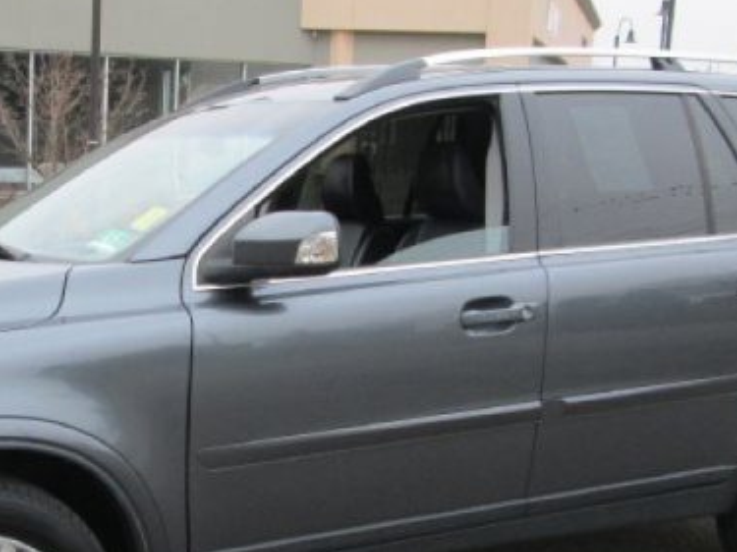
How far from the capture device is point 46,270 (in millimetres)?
3389

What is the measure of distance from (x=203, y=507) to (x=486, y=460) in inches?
35.9

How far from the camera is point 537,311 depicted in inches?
152

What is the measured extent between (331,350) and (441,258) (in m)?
0.55

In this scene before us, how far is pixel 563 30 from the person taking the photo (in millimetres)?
29635

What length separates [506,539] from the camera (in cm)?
392

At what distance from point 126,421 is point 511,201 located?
1453mm

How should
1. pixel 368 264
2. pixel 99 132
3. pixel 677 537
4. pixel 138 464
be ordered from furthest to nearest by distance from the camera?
pixel 99 132
pixel 677 537
pixel 368 264
pixel 138 464

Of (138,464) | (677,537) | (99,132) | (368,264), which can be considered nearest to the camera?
(138,464)

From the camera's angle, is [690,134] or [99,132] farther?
[99,132]

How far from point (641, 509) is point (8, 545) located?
2.10 metres

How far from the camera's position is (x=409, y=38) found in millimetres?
21574

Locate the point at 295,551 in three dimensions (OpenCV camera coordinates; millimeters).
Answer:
(-200, 758, 3512)

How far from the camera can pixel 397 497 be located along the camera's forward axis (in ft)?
12.0

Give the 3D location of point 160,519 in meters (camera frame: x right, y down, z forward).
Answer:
(-0.54, 0.63, 3.26)

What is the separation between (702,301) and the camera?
4.19 m

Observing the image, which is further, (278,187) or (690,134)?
(690,134)

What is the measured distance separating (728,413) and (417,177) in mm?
1267

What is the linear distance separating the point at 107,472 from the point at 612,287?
5.60 feet

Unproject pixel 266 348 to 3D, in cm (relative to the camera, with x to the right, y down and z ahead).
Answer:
(-27, 19, 339)

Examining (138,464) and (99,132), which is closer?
(138,464)

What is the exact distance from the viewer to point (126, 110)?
62.8 ft

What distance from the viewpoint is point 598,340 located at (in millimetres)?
3977
